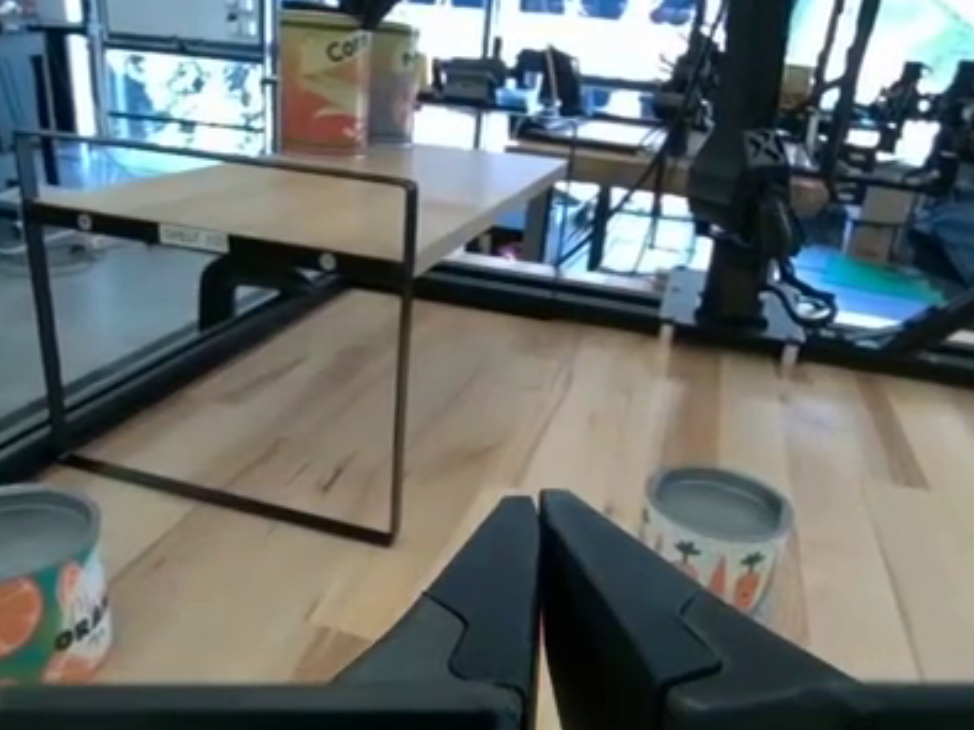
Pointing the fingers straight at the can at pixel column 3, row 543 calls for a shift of 18.9 cm to the left and 10.8 cm down.
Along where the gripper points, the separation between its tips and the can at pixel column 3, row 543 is 17.4 cm.
